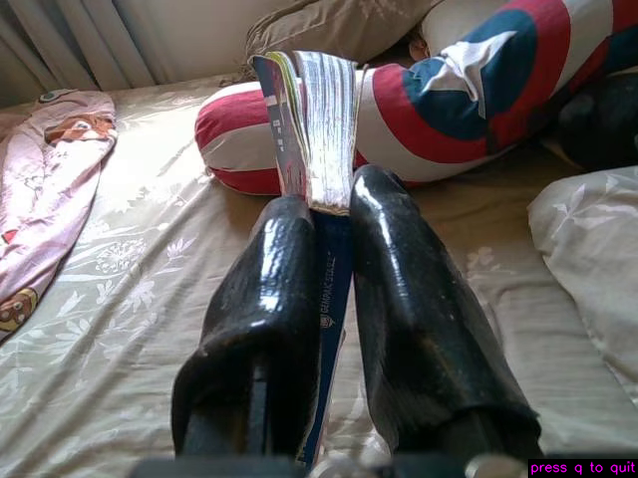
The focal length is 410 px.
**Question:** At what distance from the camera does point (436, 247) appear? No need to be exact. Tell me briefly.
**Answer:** Roughly 68 millimeters from the viewpoint.

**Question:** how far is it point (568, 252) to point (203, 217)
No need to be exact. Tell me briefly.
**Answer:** Somewhere around 576 millimeters.

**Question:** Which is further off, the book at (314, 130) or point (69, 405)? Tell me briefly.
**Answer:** Point (69, 405), by depth.

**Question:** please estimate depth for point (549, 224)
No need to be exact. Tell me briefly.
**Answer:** Roughly 514 millimeters.

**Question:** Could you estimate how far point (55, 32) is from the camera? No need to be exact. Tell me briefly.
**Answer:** Its depth is about 1187 millimeters.

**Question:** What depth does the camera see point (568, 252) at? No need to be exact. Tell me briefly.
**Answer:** That's 479 millimeters.

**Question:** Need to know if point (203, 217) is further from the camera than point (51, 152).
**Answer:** no

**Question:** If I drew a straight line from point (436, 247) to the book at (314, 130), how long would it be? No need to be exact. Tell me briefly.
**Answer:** Around 51 millimeters.

